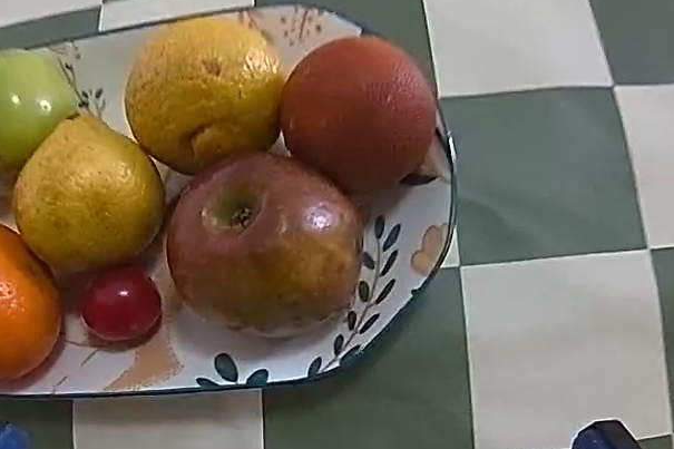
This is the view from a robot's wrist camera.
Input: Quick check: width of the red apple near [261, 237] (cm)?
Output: 6.2 centimetres
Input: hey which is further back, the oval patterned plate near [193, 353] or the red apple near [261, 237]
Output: The oval patterned plate
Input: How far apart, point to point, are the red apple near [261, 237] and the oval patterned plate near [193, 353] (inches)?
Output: 2.5 inches
